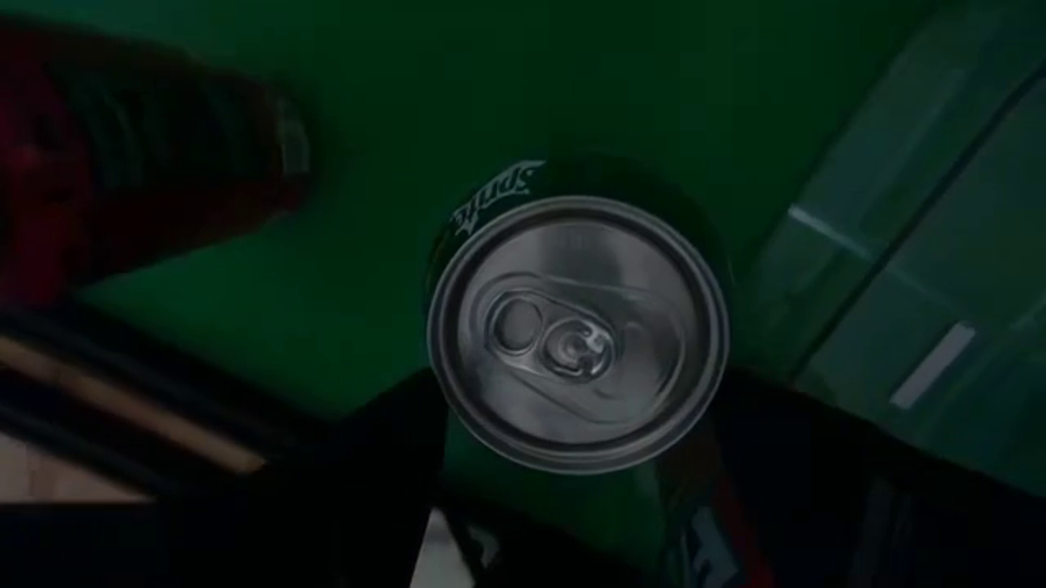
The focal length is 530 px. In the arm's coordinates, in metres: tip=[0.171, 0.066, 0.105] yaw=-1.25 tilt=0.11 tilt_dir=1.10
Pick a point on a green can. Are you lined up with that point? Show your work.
Green can: at (579, 324)
Spot straight below the gripper: (575, 391)
Error right in the image ≈ 0.000 m
Error up in the image ≈ 0.017 m
Image right, in the arm's axes = (cos(yaw), sin(yaw)) = (cos(-1.25), sin(-1.25)) = (0.315, -0.949)
Image up, in the arm's axes = (-sin(yaw), cos(yaw)) = (0.949, 0.315)
Move = error right × image right + error up × image up = 0.000 × (0.315, -0.949) + 0.017 × (0.949, 0.315) = (0.016, 0.005) m
Target = tip + move = (0.171, 0.066) + (0.016, 0.005) = (0.187, 0.071) m
Length of the move = √(0.016² + 0.005²) = 0.017 m
Lined up (within 0.02 m)? 0.017 < 0.02, so yes
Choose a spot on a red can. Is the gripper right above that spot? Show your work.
Red can: at (154, 146)
Spot straight below the gripper: (575, 391)
Error right in the image ≈ -0.106 m
Error up in the image ≈ 0.051 m
Image right, in the arm's axes = (cos(yaw), sin(yaw)) = (cos(-1.25), sin(-1.25)) = (0.315, -0.949)
Image up, in the arm's axes = (-sin(yaw), cos(yaw)) = (0.949, 0.315)
Move = error right × image right + error up × image up = -0.106 × (0.315, -0.949) + 0.051 × (0.949, 0.315) = (0.015, 0.117) m
Target = tip + move = (0.171, 0.066) + (0.015, 0.117) = (0.186, 0.183) m
Length of the move = √(0.015² + 0.117²) = 0.118 m
Lined up (within 0.02 m)? 0.118 ≥ 0.02, so no
